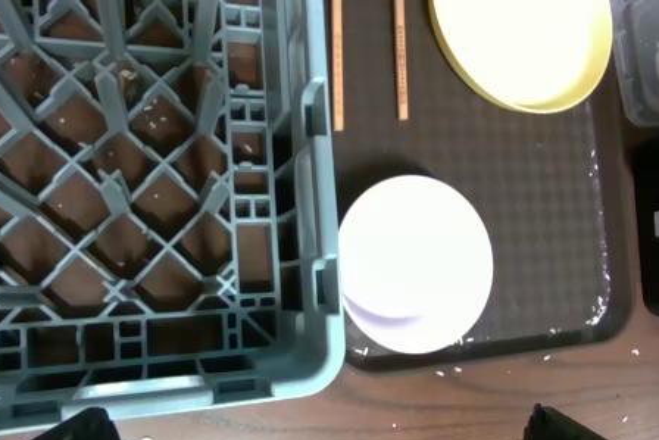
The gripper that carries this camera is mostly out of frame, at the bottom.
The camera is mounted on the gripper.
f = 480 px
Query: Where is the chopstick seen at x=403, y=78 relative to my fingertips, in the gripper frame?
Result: 2.8 inches right, 1.5 inches up and 13.0 inches forward
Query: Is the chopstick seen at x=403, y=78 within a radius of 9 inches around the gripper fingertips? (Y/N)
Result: N
